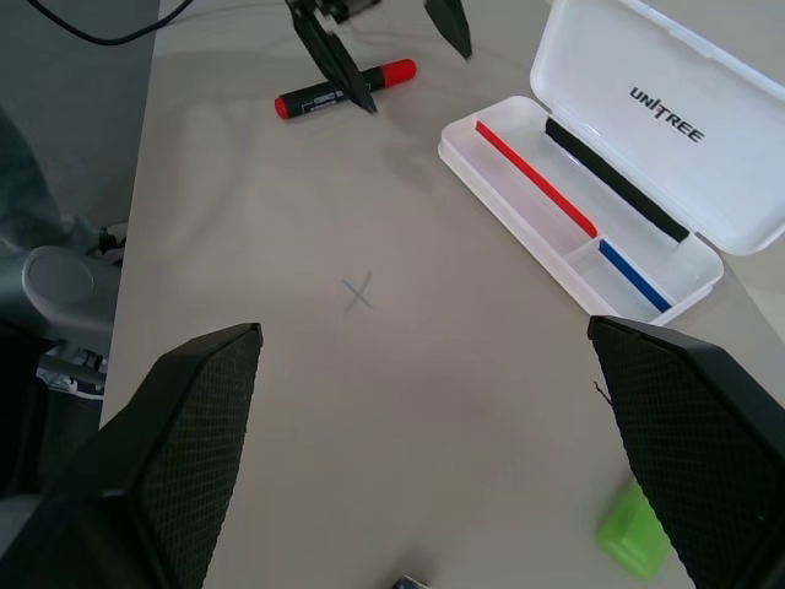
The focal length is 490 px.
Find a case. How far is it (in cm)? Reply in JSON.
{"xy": [615, 185], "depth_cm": 35.2}
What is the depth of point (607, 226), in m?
0.345
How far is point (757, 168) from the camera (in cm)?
26.9
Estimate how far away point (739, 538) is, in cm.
6.1
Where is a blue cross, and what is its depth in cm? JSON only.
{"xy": [359, 295], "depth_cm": 32.0}
